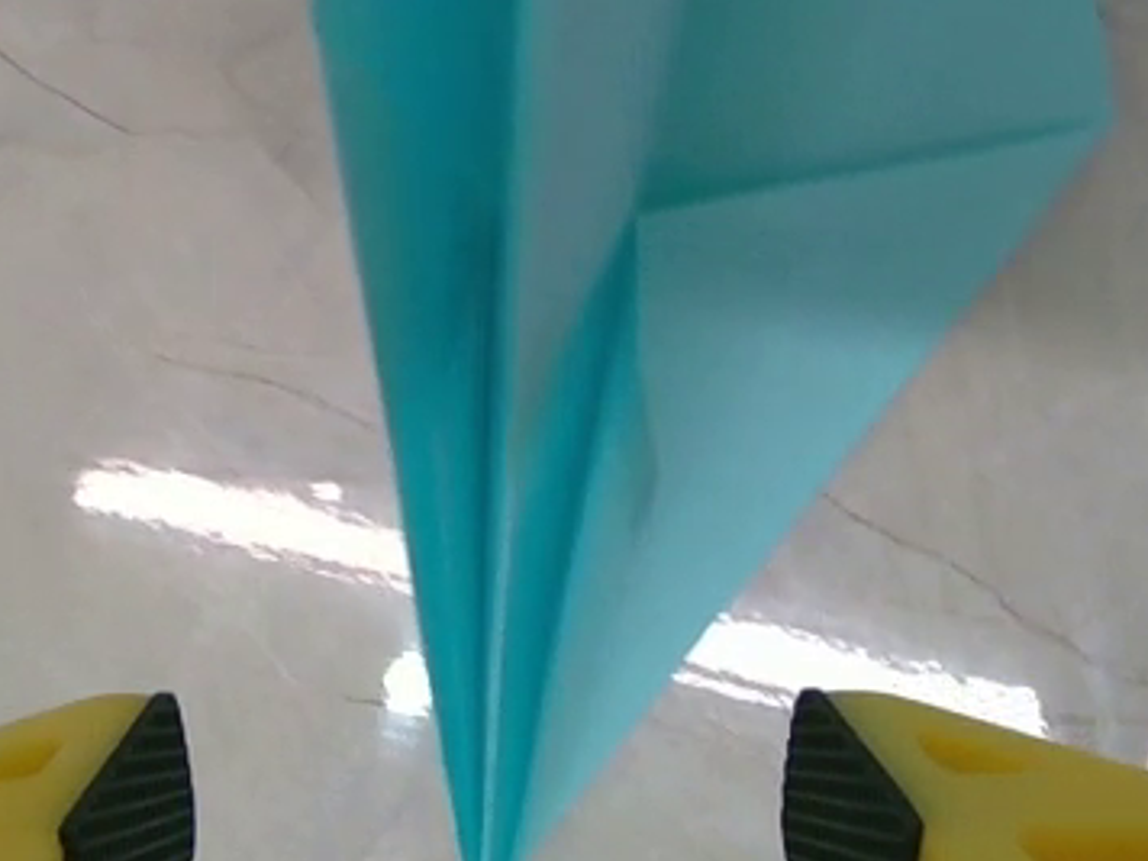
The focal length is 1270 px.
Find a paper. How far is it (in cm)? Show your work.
Pixel: (707, 8)
Endpoints: (352, 223), (1106, 115)
Span in the image = √((1106 − 352)² + (223 − 115)²) = 762 px
Real span ≈ 9.0 cm
Distance = focal length × real span ÷ span in the image = 1270 × 9.0 ÷ 762 = 15.0 cm
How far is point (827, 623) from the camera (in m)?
0.160
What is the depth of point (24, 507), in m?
0.191
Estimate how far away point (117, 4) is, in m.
0.172
